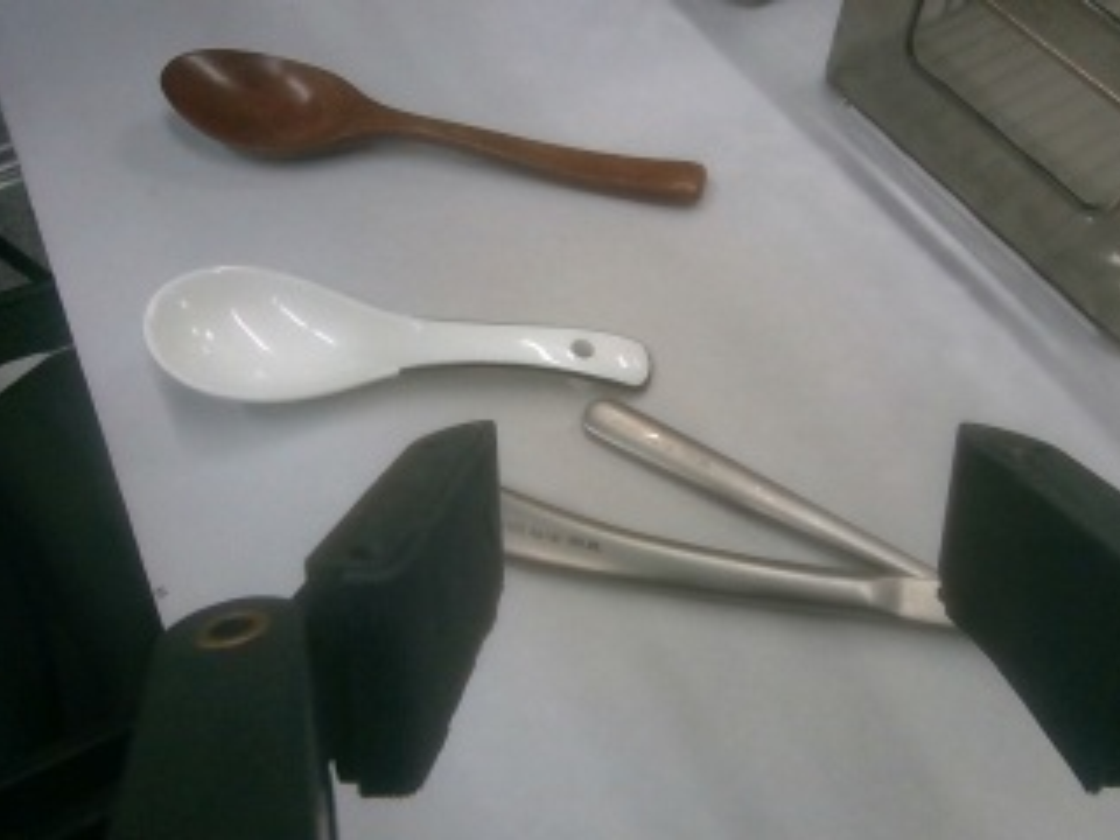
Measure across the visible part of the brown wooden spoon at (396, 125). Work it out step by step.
Real size ≈ 18.0 cm
Edge pixels: (163, 87), (705, 177)
Size in the image = √((705 − 163)² + (177 − 87)²) = 549 px
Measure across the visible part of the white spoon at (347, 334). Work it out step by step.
Real size ≈ 12.1 cm
Edge pixels: (145, 334), (607, 334)
Size in the image = 607 − 145 = 462 px
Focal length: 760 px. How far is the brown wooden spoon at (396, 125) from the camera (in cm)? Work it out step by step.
Depth = focal length × real size / size in the image = 760 × 18.0 / 549 = 24.9 cm
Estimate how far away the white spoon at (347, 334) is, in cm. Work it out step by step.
Depth = focal length × real size / size in the image = 760 × 12.1 / 462 = 19.9 cm
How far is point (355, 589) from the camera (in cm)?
6.6
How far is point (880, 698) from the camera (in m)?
0.183
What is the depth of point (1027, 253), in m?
0.240
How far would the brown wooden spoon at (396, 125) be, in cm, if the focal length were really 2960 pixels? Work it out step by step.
Depth = focal length × real size / size in the image = 2960 × 18.0 / 549 = 97.0 cm
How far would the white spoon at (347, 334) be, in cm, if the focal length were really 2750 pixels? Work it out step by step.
Depth = focal length × real size / size in the image = 2750 × 12.1 / 462 = 72.0 cm
